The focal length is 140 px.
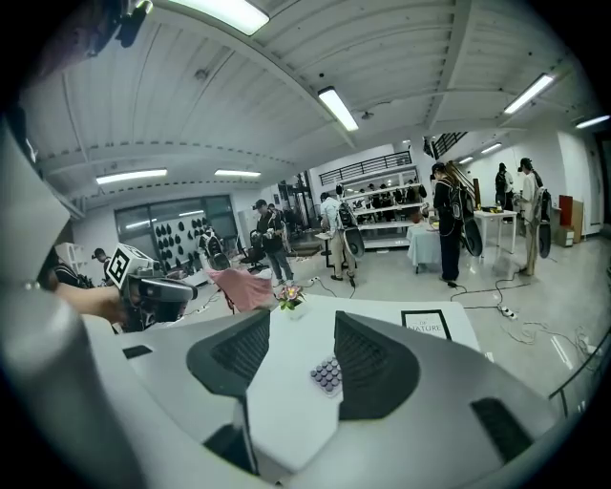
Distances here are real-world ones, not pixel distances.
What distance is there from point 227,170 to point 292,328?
3.36 metres

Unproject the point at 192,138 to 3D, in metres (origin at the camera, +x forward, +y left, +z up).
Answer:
(1.715, 1.892, 1.745)

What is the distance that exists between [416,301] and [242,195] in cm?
572.9

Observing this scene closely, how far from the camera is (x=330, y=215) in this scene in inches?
87.14

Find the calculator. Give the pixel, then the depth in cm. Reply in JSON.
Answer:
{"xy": [325, 374], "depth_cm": 30.3}

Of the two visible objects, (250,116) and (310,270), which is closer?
(250,116)

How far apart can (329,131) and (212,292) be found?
4551 millimetres

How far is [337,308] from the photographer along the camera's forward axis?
23.74 inches

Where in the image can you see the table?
(287, 420)

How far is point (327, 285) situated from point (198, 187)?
456.9cm

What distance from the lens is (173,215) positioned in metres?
3.26

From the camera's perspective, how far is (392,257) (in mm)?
2837

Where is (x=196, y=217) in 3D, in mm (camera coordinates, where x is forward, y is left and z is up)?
(3836, 3415, 784)

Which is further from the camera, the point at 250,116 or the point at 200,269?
the point at 200,269

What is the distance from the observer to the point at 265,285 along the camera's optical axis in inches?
72.38

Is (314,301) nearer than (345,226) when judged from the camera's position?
Yes

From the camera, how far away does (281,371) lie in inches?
13.75

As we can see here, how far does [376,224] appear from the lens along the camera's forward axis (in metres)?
3.31

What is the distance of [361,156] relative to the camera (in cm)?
780.2
